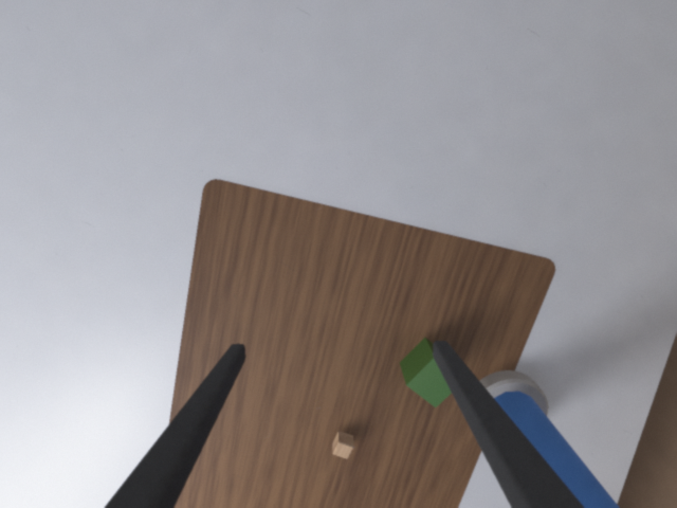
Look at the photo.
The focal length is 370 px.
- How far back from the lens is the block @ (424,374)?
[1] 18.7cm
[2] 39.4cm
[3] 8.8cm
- 2
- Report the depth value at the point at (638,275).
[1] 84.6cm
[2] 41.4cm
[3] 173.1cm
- 2
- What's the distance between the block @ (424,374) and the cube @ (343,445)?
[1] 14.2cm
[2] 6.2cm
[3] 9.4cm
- 1
